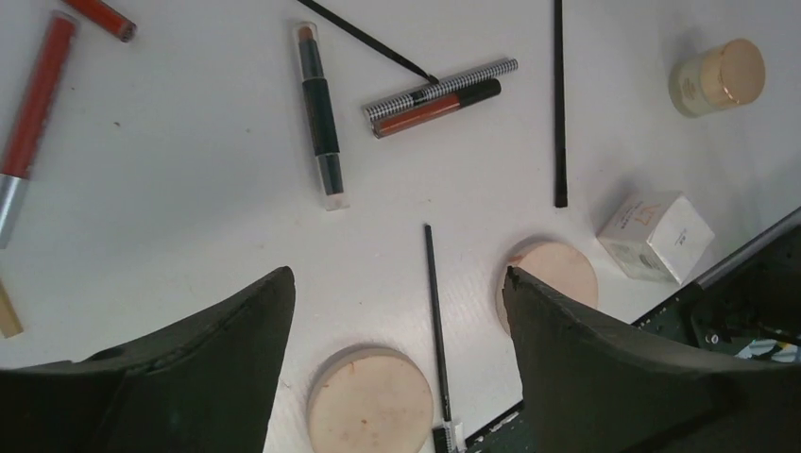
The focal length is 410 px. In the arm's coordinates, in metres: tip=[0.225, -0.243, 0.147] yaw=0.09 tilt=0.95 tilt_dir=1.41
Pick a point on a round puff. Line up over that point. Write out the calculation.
Round puff: at (370, 401)
Where the gripper would land: (335, 259)
Offset right in the image ~ 0.022 m
Offset up in the image ~ -0.097 m
Image right, in the arm's axes = (cos(yaw), sin(yaw)) = (cos(0.09), sin(0.09)) = (0.996, 0.090)
Image up, in the arm's axes = (-sin(yaw), cos(yaw)) = (-0.090, 0.996)
Move = offset right * image right + offset up * image up = 0.022 * (0.996, 0.090) + (-0.097) * (-0.090, 0.996) = (0.031, -0.095) m
Goal = tip + move = (0.225, -0.243) + (0.031, -0.095) = (0.256, -0.338) m
Length of the move = sqrt(0.031**2 + (-0.095)**2) = 0.100 m
Already lined up (within 0.02 m)? 0.100 >= 0.02, so no
